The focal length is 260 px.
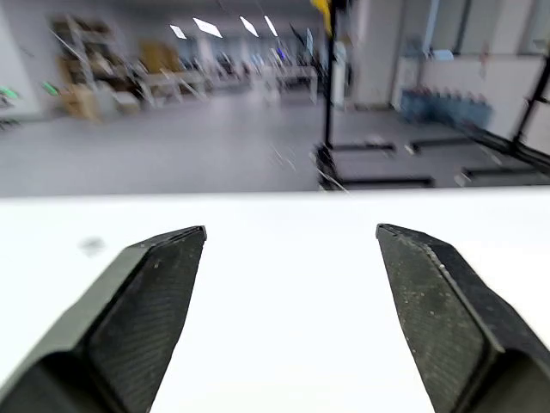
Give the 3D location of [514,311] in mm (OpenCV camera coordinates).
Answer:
(47, 19, 53)

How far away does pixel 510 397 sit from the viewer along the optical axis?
47mm

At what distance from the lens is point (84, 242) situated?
354 mm

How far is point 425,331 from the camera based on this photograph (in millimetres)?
68

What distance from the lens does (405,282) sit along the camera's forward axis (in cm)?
7.8

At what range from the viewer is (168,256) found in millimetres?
75

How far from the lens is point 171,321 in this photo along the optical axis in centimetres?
7.5

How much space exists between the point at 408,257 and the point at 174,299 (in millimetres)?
70

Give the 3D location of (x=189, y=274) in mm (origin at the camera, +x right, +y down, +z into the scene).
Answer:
(-32, 19, 87)

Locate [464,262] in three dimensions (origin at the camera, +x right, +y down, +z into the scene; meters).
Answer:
(0.044, 0.011, 0.064)

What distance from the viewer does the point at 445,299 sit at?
6.1 cm

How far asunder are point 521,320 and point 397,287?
3.4 centimetres

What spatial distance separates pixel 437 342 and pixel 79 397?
3.07 inches

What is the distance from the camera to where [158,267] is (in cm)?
7.0

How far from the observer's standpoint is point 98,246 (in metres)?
0.345

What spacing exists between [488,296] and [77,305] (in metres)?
0.087
